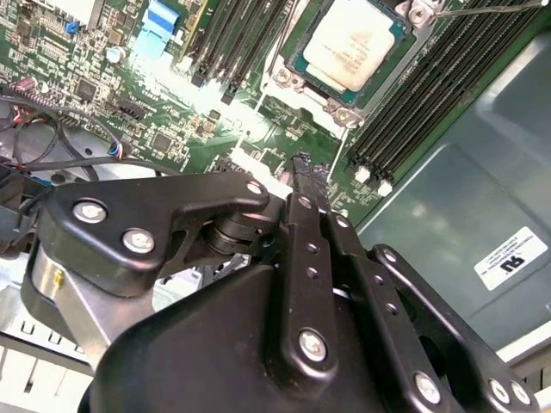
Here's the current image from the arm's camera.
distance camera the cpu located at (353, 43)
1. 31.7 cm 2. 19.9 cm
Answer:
2
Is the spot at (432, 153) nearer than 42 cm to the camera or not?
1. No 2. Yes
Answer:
2
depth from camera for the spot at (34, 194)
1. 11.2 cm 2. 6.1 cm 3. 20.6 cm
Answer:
3
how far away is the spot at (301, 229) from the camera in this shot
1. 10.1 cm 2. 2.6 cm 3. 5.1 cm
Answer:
1
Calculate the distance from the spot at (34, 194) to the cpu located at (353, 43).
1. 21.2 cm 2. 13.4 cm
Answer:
1
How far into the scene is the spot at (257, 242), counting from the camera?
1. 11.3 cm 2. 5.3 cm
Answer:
1
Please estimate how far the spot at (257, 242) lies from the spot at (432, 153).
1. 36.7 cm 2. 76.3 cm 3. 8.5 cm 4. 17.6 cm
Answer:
4
